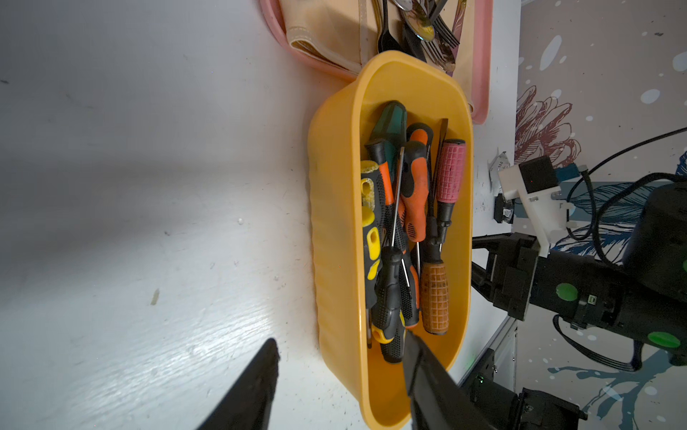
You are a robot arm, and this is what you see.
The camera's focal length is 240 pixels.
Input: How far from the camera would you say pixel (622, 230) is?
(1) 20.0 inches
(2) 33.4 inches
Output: 1
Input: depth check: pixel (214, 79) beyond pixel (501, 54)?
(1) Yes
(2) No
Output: 2
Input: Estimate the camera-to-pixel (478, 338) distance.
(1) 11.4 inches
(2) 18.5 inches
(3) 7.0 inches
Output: 2
